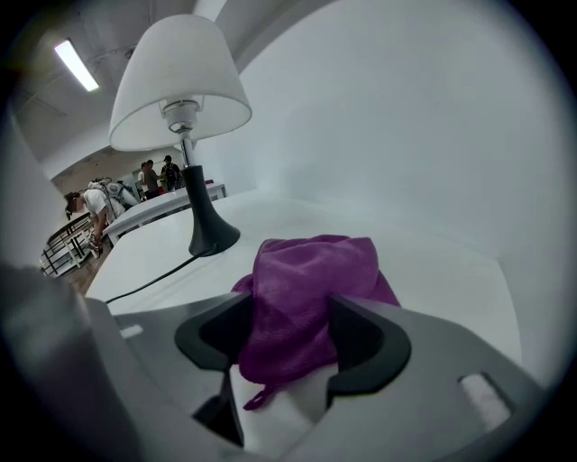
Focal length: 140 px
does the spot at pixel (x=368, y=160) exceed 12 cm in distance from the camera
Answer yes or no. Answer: Yes
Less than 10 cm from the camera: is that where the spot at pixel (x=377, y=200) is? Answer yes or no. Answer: No
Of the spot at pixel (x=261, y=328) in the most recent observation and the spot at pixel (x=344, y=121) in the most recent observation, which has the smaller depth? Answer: The spot at pixel (x=261, y=328) in the most recent observation
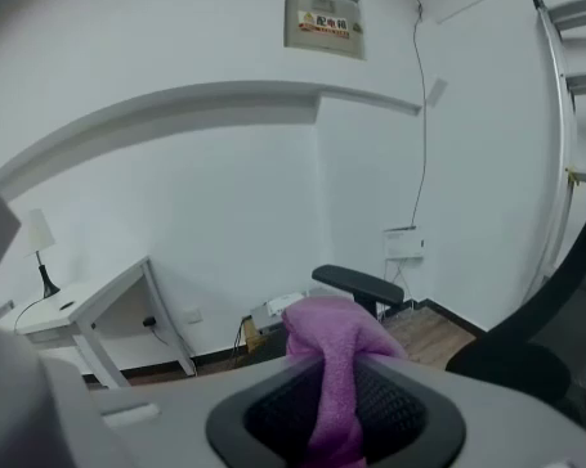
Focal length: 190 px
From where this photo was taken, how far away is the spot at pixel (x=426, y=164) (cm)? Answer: 97.6 cm
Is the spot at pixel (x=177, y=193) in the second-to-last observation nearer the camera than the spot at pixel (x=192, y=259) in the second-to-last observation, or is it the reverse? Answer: The spot at pixel (x=192, y=259) in the second-to-last observation
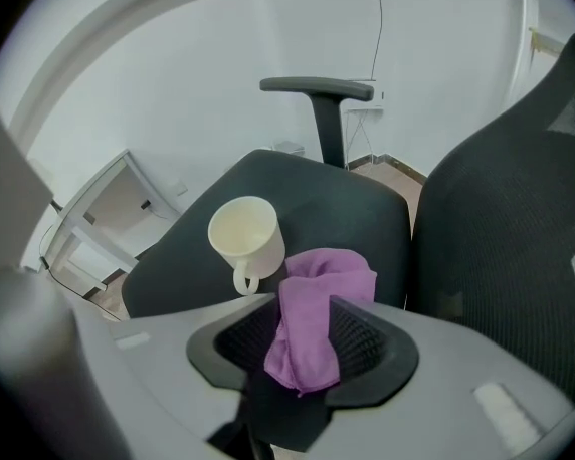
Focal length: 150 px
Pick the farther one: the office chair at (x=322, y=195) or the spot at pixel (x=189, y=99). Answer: The spot at pixel (x=189, y=99)
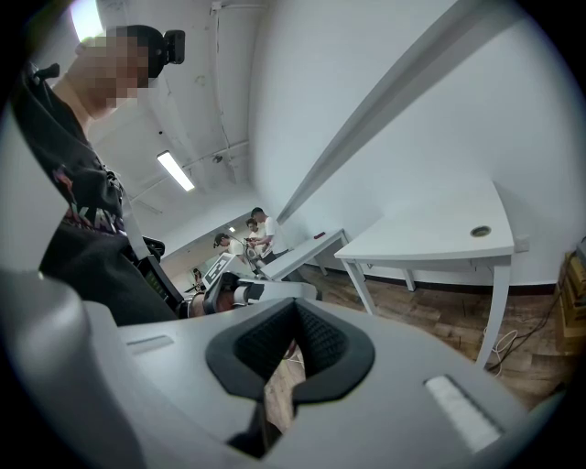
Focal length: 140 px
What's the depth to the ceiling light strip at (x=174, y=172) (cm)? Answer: 174.8 cm
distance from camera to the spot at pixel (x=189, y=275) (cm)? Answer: 402.9 cm
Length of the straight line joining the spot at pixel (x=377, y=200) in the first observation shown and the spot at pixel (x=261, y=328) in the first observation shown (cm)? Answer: 26.2 cm
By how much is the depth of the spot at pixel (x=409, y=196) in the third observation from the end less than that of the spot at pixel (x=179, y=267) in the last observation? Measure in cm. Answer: 286.3 cm
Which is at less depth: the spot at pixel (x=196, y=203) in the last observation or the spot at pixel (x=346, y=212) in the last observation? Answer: The spot at pixel (x=346, y=212) in the last observation
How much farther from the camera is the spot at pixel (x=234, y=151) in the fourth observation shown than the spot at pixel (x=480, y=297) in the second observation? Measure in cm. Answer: 183.3 cm
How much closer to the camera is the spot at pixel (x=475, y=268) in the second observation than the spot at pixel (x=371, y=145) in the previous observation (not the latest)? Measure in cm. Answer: 20.9 cm
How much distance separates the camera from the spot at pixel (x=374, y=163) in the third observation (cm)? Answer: 107.4 cm
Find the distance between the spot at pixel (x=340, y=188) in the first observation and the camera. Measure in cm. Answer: 28.0 cm
